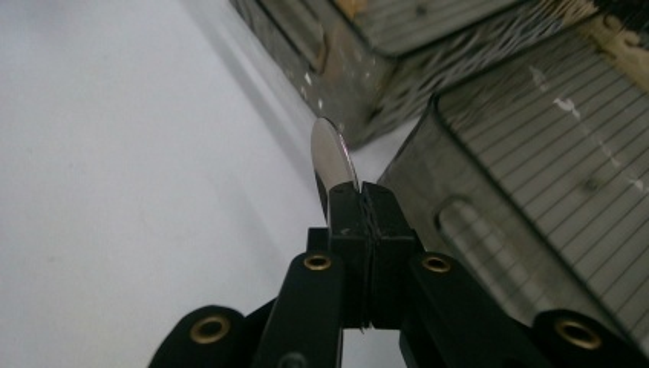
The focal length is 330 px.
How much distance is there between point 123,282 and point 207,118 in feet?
0.316

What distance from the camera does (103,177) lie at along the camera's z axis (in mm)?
171

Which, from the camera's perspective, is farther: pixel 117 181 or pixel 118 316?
pixel 117 181

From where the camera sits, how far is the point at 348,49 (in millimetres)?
144

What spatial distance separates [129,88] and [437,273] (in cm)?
20.3

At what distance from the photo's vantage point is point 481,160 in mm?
208

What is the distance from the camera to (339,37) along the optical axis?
145mm

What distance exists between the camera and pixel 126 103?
19.1 centimetres

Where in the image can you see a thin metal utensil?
(332, 158)

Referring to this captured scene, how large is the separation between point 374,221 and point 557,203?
0.589 feet

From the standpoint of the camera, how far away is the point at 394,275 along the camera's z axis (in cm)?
7.5

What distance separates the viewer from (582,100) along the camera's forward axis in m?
0.245

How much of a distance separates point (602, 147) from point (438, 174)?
0.572 feet

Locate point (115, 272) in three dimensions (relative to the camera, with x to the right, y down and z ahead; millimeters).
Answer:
(-97, 41, 154)

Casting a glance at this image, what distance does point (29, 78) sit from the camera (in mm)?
189

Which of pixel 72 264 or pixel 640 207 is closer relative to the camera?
pixel 72 264

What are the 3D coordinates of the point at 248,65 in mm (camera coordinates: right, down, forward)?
(-49, -76, 214)
